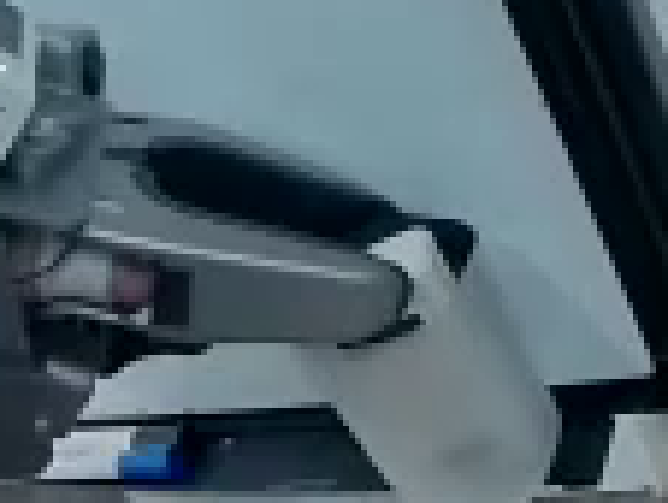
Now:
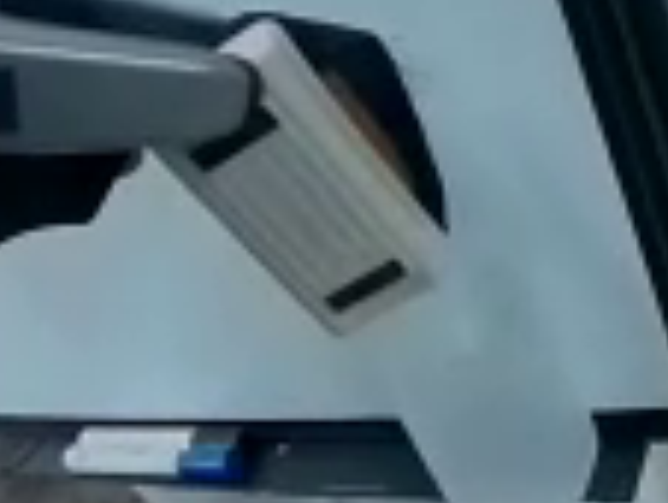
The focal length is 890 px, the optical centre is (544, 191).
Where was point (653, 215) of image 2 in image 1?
[602, 172]
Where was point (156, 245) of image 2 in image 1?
hidden
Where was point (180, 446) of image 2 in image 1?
[122, 444]
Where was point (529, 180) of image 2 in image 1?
[459, 137]
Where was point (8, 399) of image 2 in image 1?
out of view
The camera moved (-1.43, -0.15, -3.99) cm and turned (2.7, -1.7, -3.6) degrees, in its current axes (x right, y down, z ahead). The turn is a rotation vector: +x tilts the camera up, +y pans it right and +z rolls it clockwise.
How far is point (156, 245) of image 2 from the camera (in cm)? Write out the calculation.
Match in image 1: hidden, so can't triangulate
Depth ≈ 44.4 cm
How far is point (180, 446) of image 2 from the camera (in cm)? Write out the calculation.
Match in image 1: (122, 444)
Lens distortion: too large to triangulate
Depth ≈ 49.9 cm
